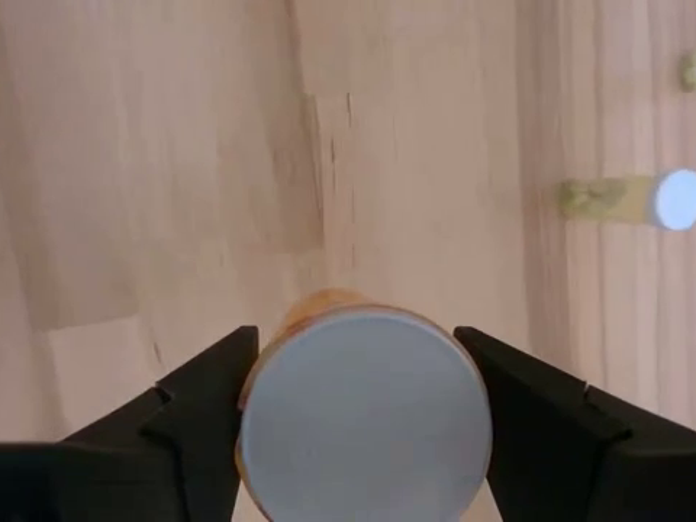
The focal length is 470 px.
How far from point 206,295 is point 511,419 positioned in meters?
0.168

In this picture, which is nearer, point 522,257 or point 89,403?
point 89,403

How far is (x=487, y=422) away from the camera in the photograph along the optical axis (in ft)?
0.280

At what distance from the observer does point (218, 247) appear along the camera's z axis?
0.219 m

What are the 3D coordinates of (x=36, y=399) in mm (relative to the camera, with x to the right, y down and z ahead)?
(-142, 63, 205)

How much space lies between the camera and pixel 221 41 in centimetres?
20.9

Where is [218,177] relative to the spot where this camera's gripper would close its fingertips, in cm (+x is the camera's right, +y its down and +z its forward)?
(-6.4, -5.8, 10.6)

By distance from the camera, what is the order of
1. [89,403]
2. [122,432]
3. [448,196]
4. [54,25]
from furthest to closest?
[448,196] → [89,403] → [54,25] → [122,432]

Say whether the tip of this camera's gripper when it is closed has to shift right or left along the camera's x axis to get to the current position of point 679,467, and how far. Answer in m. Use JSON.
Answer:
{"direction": "right", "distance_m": 0.031}

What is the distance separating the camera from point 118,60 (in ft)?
0.650

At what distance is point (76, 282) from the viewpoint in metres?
0.204

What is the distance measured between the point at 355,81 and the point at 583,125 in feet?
0.429

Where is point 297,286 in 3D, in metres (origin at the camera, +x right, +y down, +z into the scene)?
(-0.025, 0.013, 0.232)

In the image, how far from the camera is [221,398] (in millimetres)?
74

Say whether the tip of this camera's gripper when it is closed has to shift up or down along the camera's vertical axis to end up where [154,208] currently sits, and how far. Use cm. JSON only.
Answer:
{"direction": "up", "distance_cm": 4.4}

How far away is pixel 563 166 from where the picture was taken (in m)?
0.264

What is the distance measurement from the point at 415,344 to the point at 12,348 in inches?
7.94

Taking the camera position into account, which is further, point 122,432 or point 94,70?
point 94,70

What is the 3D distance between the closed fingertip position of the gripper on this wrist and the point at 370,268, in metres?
0.133

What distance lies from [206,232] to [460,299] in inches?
5.39

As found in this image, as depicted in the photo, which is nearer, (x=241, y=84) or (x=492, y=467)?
(x=492, y=467)

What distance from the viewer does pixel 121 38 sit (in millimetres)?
197

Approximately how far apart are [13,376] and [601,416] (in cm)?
23.1

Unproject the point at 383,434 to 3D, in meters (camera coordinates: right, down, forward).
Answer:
(0.006, 0.030, 0.082)

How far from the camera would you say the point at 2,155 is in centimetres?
19.0

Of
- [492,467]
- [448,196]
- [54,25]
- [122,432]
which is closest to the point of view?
[122,432]

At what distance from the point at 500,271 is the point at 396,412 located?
0.644ft
